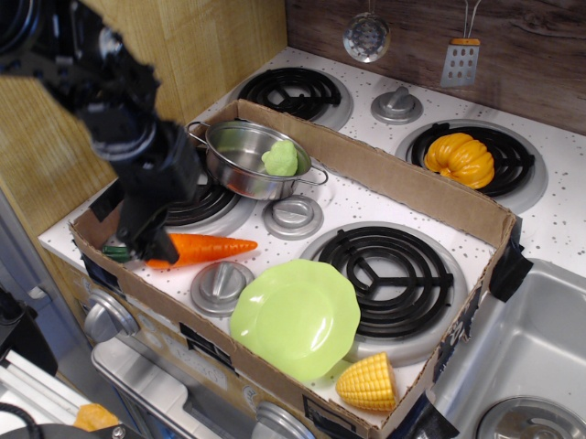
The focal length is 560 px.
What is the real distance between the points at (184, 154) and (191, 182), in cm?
2.3
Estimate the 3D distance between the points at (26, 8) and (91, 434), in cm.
19.2
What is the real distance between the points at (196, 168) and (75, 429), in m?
0.175
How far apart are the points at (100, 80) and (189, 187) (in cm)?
8.4
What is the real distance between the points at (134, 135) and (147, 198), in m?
0.054
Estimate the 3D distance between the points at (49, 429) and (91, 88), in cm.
18.3
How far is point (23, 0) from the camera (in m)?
0.201
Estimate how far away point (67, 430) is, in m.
0.271
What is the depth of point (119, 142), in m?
0.334
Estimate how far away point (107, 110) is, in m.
0.311
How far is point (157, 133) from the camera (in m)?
0.341
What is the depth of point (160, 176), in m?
0.351
